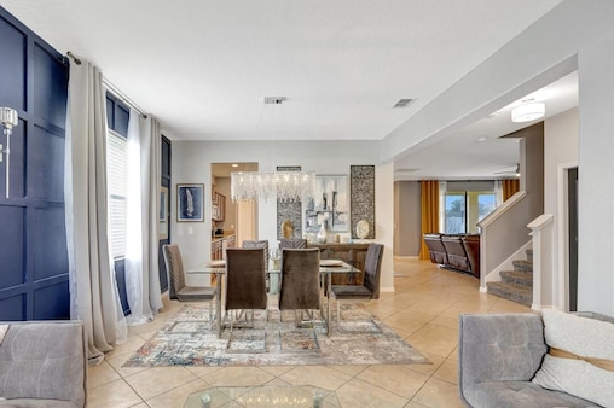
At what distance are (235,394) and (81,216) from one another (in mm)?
2063

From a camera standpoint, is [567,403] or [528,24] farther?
[528,24]

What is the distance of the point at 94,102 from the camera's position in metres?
2.79

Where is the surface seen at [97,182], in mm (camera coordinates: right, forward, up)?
(-2080, 2803, 207)

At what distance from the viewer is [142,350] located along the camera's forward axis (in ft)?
9.20

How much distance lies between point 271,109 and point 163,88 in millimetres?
1353

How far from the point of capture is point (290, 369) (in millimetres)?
2591

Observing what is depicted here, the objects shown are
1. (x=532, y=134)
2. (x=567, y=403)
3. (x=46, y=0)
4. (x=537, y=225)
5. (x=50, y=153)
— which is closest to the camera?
(x=567, y=403)

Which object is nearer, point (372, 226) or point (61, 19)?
point (61, 19)

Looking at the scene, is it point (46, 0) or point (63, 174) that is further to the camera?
point (63, 174)

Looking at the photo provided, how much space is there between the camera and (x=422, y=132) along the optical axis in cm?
426

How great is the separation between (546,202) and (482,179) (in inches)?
258

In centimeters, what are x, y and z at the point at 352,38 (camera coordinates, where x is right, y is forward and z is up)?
(34, 256, 132)

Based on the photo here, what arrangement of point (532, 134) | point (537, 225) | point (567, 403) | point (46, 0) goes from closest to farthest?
point (567, 403) < point (46, 0) < point (537, 225) < point (532, 134)

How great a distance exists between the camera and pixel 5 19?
6.68ft

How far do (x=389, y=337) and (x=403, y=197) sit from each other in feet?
26.9

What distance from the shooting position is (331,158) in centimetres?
582

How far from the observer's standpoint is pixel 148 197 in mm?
4122

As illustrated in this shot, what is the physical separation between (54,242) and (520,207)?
696cm

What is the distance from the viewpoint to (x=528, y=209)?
591 centimetres

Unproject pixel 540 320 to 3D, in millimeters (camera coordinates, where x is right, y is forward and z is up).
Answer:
(1370, 1927, -700)

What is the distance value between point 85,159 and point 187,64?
130 cm

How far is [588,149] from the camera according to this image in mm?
2021
